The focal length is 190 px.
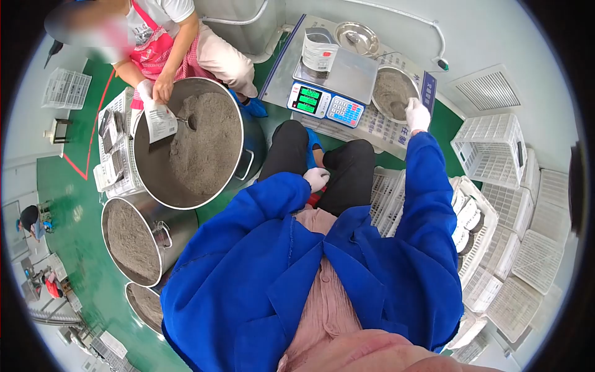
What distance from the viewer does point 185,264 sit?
21.9 centimetres

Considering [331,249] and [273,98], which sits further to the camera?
[273,98]

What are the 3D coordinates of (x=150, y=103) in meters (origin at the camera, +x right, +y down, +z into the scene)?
(-0.479, -0.288, 0.453)

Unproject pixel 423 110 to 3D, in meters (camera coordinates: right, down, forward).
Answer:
(0.391, -0.236, 0.438)

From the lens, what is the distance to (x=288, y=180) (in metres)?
0.525

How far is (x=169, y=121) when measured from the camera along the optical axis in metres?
0.545

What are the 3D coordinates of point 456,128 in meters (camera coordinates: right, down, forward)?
(1.335, -0.502, 1.066)

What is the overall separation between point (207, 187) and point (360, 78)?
87.1 centimetres

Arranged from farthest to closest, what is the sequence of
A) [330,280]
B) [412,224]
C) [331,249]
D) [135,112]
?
[135,112] → [412,224] → [331,249] → [330,280]

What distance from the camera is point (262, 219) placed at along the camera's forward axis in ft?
1.330

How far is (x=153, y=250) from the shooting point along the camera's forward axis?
693 millimetres

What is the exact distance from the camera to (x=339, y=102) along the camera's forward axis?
0.650 metres

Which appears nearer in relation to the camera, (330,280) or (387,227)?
(330,280)

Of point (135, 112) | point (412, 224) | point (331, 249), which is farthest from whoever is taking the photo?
point (135, 112)

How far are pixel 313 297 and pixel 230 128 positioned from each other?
80.7 cm

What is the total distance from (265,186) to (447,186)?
461mm

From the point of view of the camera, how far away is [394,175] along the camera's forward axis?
34.26 inches

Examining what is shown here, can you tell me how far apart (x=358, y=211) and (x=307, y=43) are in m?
0.514

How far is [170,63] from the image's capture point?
44.6cm

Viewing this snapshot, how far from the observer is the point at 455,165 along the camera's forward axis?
1.168m

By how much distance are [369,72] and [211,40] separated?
0.641 meters

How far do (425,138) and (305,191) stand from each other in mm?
369

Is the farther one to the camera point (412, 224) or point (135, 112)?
point (135, 112)
